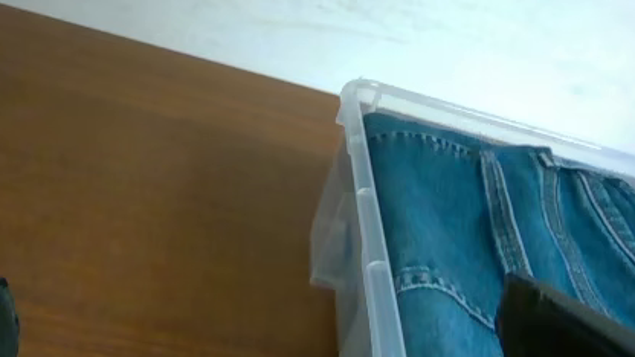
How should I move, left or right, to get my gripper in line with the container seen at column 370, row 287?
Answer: Right
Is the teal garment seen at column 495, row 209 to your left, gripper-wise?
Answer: No
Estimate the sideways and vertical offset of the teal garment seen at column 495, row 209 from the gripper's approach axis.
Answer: 14 cm right and 10 cm down
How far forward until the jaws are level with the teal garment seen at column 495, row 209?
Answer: Approximately 17 cm
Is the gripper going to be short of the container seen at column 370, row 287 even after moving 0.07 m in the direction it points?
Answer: Yes
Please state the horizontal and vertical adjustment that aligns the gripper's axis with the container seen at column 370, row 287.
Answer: 5 cm right and 8 cm down
